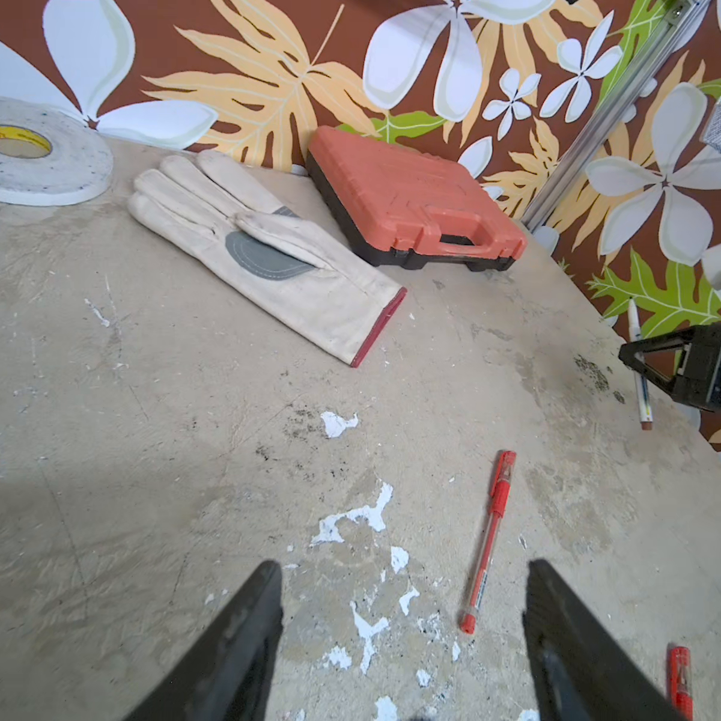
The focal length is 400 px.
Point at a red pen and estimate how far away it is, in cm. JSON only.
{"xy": [501, 486], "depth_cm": 32.7}
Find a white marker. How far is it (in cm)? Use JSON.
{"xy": [633, 311], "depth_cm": 47.8}
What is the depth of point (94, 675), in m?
0.169
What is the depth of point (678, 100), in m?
0.638
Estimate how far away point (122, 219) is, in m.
0.324
